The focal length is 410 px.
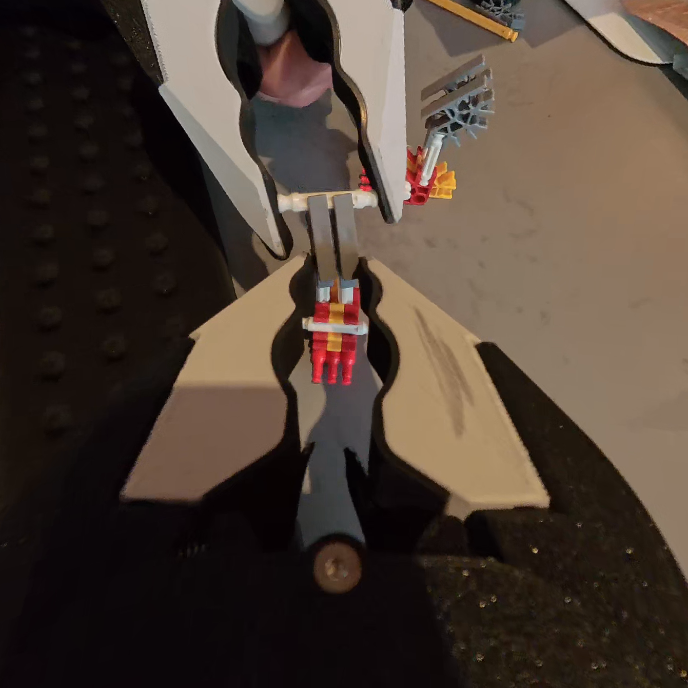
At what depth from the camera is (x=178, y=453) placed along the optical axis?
7.1 centimetres

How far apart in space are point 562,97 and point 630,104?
0.044 metres

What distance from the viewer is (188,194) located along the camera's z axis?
19.1 centimetres

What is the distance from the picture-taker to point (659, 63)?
264mm

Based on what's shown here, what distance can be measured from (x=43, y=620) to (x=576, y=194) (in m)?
0.268

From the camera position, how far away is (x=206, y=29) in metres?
0.117

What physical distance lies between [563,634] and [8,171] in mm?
262

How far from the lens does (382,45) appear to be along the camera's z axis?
0.387ft

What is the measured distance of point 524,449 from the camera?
0.073 metres

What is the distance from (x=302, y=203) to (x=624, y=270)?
17.7 centimetres

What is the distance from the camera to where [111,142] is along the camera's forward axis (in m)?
0.198

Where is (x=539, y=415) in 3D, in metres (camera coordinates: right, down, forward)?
(0.036, 0.012, 0.079)

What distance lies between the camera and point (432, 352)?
9.2 centimetres

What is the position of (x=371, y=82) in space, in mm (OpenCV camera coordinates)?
(8, -81, 119)

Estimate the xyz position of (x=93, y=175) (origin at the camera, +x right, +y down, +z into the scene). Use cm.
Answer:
(-12.1, -8.3, 19.1)

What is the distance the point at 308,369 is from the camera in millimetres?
186

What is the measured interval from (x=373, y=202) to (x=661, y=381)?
15.9 centimetres

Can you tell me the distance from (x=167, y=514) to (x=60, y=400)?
0.406 ft
